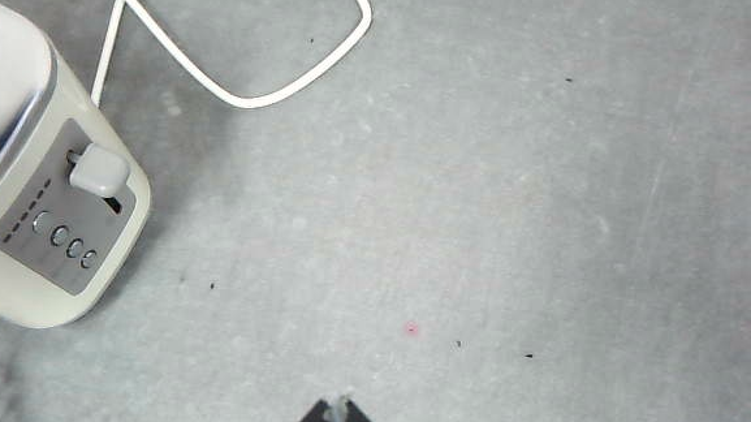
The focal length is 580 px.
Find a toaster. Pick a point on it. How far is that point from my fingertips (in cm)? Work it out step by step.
Where the fingertips would meet: pixel (344, 411), depth ≈ 13.4 cm
Toaster: pixel (35, 192), depth ≈ 31.9 cm
Ahead = object depth - fingertip depth = 31.9 - 13.4 = 18.5 cm
Right of the fingertips ≈ -16.7 cm
Down from the fingertips ≈ -8.3 cm
Straight-line distance = √(ahead² + right² + down²) = √(18.5² + (-16.7)² + (-8.3)²) = 26.3 cm
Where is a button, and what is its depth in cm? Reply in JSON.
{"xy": [76, 246], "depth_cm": 37.3}
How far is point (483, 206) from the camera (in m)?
0.470
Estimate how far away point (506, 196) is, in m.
0.472
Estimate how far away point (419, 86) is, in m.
0.501
